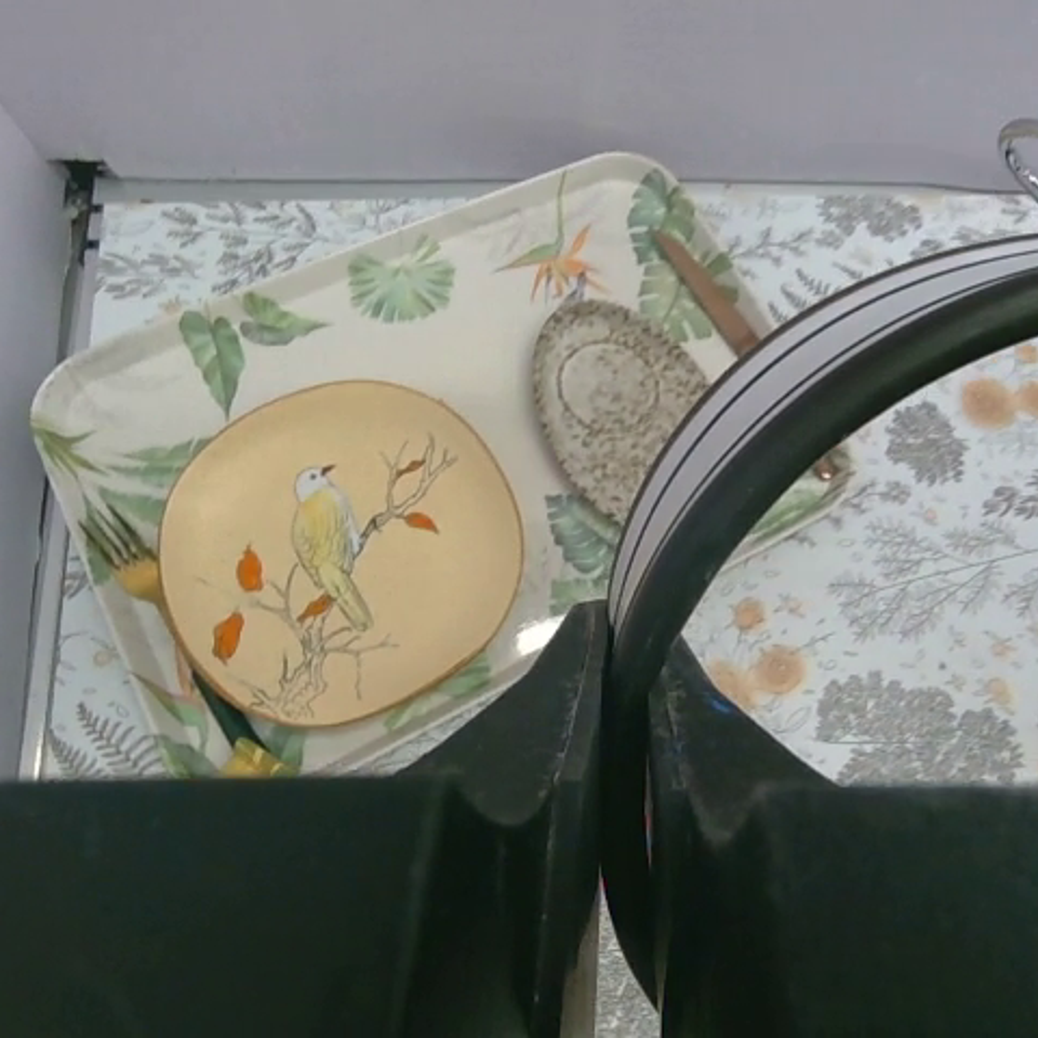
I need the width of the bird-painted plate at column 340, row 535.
8 inches
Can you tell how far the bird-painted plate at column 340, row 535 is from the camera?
20 inches
